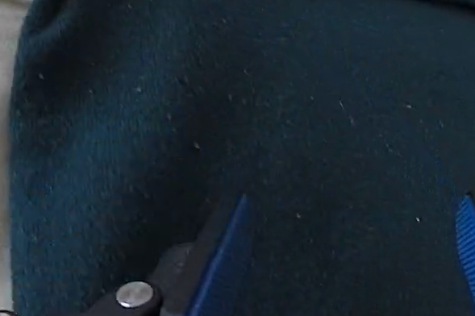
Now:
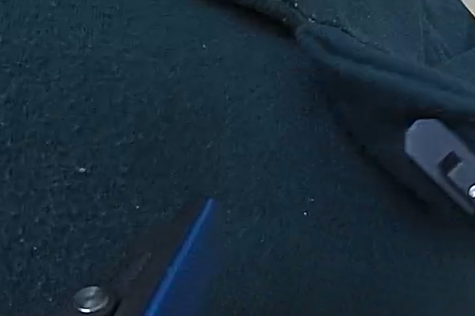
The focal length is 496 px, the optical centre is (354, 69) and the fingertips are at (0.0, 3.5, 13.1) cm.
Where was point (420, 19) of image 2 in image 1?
out of view
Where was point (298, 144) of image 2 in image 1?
out of view
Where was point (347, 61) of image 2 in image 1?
out of view
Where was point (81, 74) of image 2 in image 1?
[387, 57]
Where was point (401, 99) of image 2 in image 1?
out of view
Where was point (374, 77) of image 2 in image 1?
out of view
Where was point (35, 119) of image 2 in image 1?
[374, 84]
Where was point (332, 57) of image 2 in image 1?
out of view
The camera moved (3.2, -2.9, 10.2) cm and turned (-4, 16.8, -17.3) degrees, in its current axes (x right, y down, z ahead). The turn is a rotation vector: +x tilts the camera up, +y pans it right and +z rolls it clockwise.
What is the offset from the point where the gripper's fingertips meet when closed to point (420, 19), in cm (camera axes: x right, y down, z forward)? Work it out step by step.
Match in image 1: out of view, so can't triangulate
Depth ≈ 37.3 cm
Right of the camera = (x - centre x) * depth / focal length = (420 - 354) * 37.3 / 496 = 5.0 cm
Down from the camera = (y - centre y) * depth / focal length = (19 - 69) * 37.3 / 496 = -3.8 cm
Offset = (right, down, depth) - fingertips = (5.0, -3.8, 37.3) - (0.0, 3.5, 13.1) = (5.0, -7.3, 24.2) cm
Between the fingers? no
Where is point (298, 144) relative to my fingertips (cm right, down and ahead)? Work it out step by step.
Match in image 1: out of view, so can't triangulate
Depth ≈ 21.2 cm
Right of the camera = (x - centre x) * depth / focal length = (298 - 354) * 21.2 / 496 = -2.4 cm
Down from the camera = (y - centre y) * depth / focal length = (144 - 69) * 21.2 / 496 = 3.2 cm
Offset = (right, down, depth) - fingertips = (-2.4, 3.2, 21.2) - (0.0, 3.5, 13.1) = (-2.4, -0.3, 8.1) cm
Between the fingers? no
